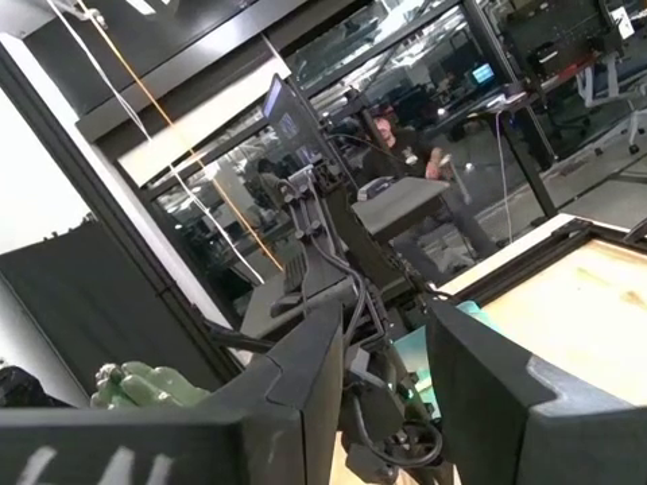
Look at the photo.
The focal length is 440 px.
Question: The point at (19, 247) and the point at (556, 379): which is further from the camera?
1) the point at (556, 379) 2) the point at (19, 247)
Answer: 2) the point at (19, 247)

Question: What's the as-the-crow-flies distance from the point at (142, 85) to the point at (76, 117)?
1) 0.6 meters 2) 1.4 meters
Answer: 1) 0.6 meters

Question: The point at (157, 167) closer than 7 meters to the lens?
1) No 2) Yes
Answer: 2) Yes

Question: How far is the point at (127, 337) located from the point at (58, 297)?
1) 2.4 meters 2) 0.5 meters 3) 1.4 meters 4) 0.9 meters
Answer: 2) 0.5 meters

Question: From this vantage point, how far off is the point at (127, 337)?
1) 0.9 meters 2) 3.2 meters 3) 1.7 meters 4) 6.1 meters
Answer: 2) 3.2 meters

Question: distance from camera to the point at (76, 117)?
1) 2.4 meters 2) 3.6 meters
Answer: 2) 3.6 meters

